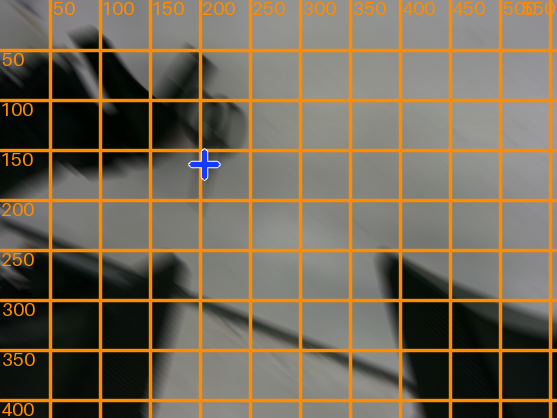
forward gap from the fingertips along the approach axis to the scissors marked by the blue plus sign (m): 0.180
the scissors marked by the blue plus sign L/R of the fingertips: left
